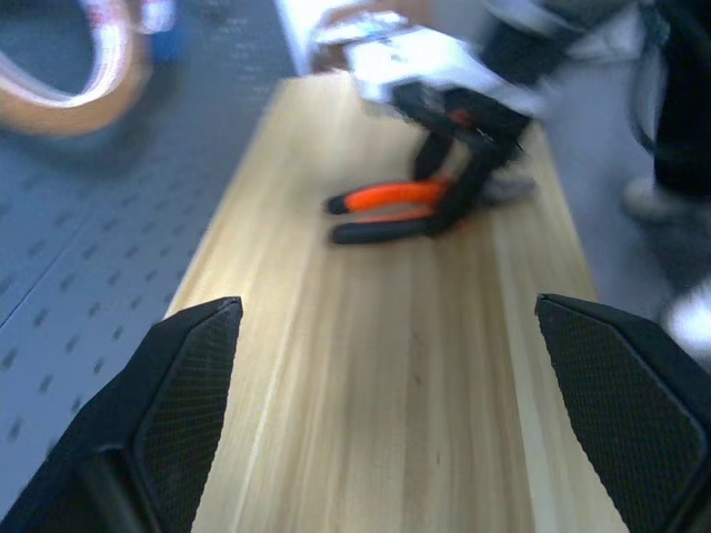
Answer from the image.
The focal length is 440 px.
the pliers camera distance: 35.7 cm
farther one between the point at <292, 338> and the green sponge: not in this picture
